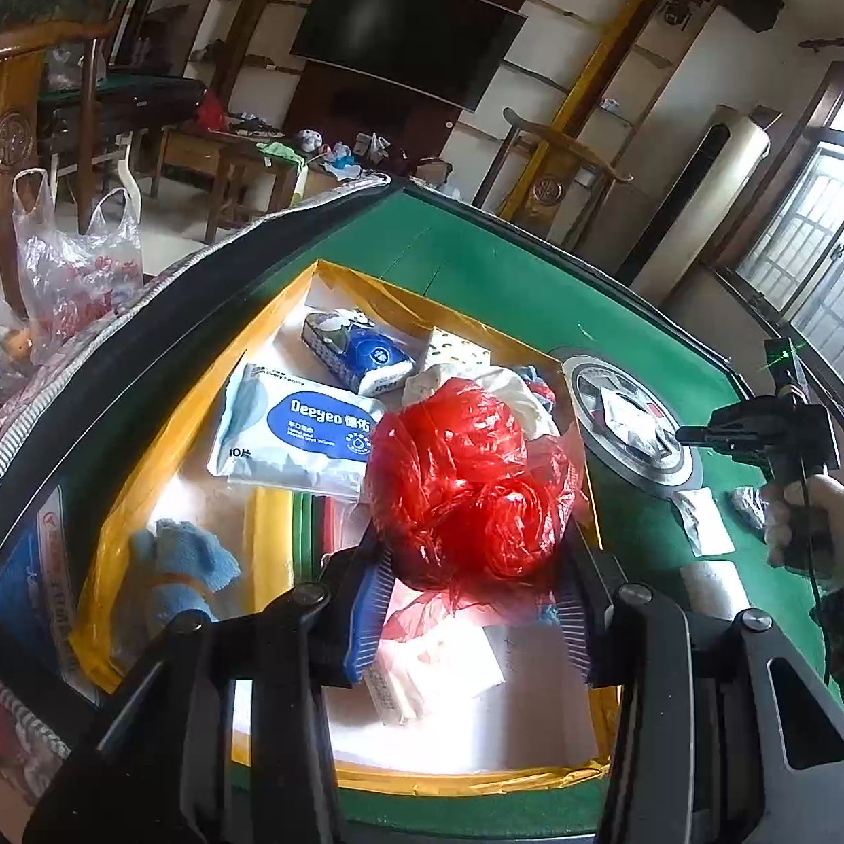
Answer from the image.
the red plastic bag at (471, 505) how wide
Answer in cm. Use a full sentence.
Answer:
A gripper closing on the red plastic bag at (471, 505) needs an opening of about 5.1 cm.
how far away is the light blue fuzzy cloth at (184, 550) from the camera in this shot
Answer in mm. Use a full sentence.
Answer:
Relative to the camera, the light blue fuzzy cloth at (184, 550) sits at a depth of 127 mm.
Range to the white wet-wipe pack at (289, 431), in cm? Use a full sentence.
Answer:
The range from the camera to the white wet-wipe pack at (289, 431) is 20.2 cm.
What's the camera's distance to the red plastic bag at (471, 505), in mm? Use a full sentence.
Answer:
The red plastic bag at (471, 505) is at a depth of 93 mm.
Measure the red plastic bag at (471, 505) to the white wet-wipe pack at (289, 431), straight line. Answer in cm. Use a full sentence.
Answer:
The distance separating the red plastic bag at (471, 505) and the white wet-wipe pack at (289, 431) is roughly 14.4 cm.
